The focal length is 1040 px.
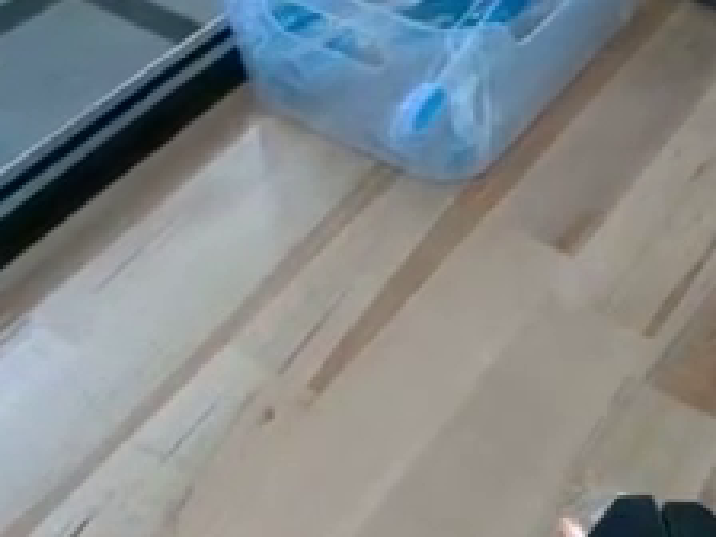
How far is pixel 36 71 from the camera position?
2.045 m

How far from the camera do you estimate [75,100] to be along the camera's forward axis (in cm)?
197.7

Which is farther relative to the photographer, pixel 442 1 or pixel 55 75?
pixel 55 75

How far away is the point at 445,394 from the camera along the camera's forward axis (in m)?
0.376

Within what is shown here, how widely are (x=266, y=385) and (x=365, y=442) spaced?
45 millimetres

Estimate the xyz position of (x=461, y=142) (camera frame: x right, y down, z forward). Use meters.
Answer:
(0.045, -0.053, 0.443)

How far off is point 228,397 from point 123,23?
1864mm

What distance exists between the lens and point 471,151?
448mm

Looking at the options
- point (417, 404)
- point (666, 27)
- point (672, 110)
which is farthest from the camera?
point (666, 27)

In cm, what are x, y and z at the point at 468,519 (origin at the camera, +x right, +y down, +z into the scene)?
(3.6, 8.3, 33.9)

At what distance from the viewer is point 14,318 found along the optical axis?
1.369 ft

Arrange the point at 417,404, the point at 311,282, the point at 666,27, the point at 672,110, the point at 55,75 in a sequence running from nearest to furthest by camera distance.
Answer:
1. the point at 417,404
2. the point at 311,282
3. the point at 672,110
4. the point at 666,27
5. the point at 55,75

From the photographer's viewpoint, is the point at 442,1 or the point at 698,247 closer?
the point at 698,247

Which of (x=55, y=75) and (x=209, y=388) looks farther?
(x=55, y=75)

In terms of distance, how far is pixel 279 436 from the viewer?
1.213ft

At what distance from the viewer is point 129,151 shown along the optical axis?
47.5cm

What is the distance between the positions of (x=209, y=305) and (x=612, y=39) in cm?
24.9

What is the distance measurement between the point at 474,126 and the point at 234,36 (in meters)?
0.112

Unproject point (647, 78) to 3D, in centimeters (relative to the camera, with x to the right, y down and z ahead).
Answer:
(14.1, -9.3, 50.0)

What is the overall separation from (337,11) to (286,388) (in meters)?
0.153

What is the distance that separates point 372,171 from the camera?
1.523 feet

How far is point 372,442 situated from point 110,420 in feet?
0.300

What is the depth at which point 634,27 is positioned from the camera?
530mm
